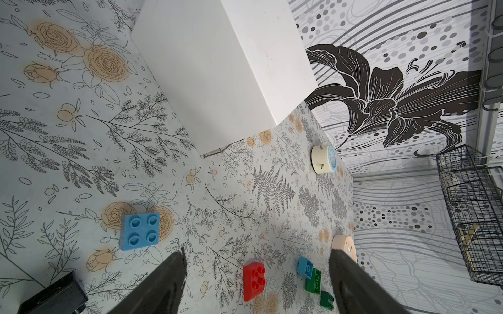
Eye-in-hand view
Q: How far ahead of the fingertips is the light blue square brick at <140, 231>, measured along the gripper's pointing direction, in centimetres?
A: 7.0
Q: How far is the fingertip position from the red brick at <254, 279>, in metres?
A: 0.235
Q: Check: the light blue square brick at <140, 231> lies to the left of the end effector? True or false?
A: True.
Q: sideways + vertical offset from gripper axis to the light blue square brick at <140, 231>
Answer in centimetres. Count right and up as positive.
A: (-11.9, -5.9)
